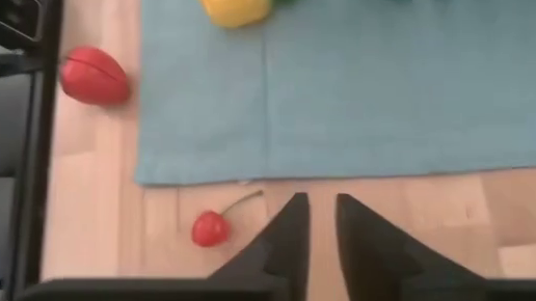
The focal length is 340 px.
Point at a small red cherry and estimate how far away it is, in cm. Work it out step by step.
Location: (211, 225)
Edges: (192, 228), (229, 228)
Size in the image = 229 - 192 = 37 px
Real size ≈ 2.4 cm
Depth = focal length · real size / size in the image = 340 · 2.4 / 37 = 22.1 cm
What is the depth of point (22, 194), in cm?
28.2
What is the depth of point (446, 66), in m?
0.23
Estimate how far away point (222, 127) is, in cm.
25.7
